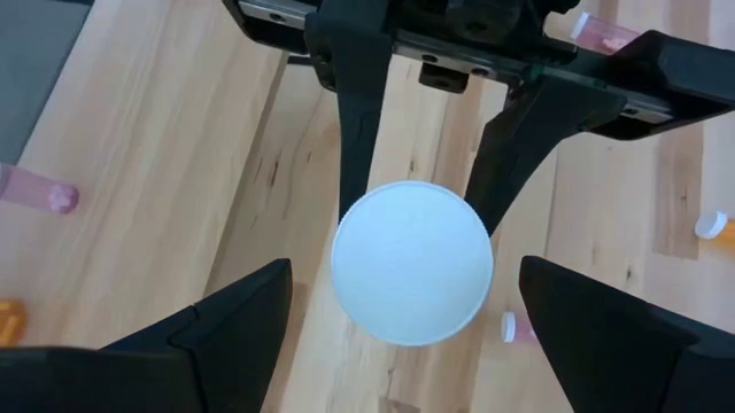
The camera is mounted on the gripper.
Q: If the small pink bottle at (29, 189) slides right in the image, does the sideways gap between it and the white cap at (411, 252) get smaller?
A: Yes.
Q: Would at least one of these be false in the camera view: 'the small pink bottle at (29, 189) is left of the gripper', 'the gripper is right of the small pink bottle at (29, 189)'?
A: No.
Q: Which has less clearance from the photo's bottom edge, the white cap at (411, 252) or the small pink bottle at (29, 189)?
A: The white cap.
